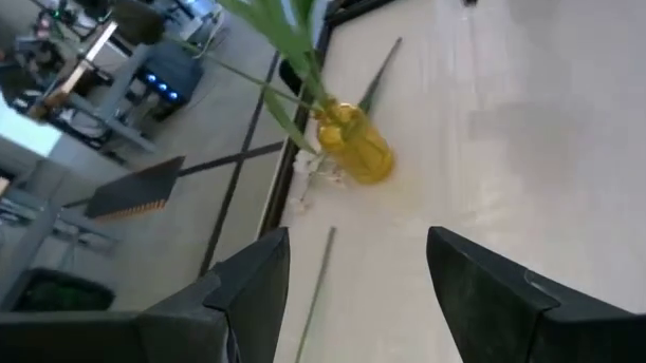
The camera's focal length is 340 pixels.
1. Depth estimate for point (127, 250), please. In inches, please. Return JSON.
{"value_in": 98.8}
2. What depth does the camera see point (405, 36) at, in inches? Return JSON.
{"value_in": 22.9}
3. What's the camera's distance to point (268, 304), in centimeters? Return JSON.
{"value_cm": 8.2}
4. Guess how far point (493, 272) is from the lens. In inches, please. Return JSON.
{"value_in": 2.8}
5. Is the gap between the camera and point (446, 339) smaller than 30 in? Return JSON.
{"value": true}
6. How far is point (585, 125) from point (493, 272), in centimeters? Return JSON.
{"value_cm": 36.4}
